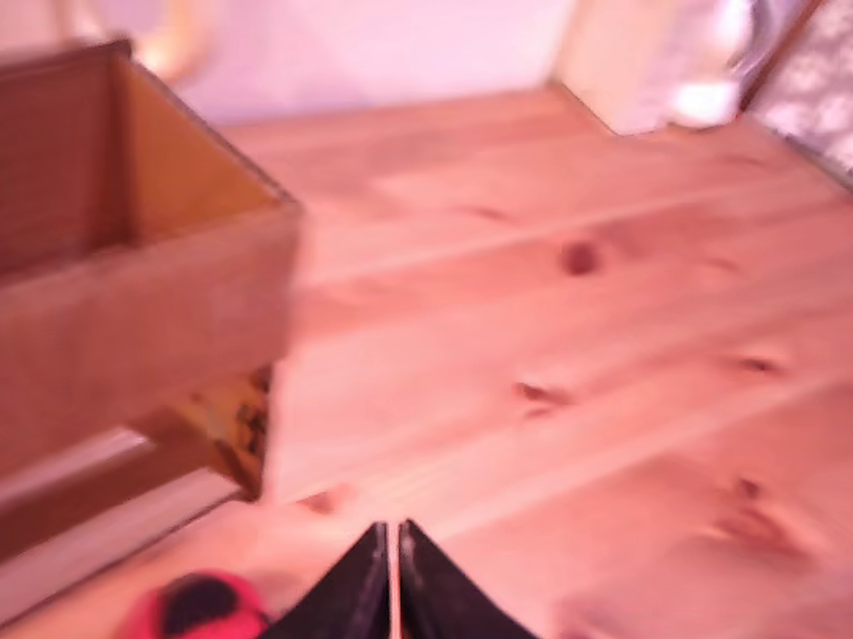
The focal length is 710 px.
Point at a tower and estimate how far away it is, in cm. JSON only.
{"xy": [60, 301], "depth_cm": 17.8}
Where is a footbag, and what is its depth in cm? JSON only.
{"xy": [192, 625], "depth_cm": 26.9}
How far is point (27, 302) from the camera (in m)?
0.173
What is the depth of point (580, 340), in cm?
44.8
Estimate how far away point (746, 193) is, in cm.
59.2
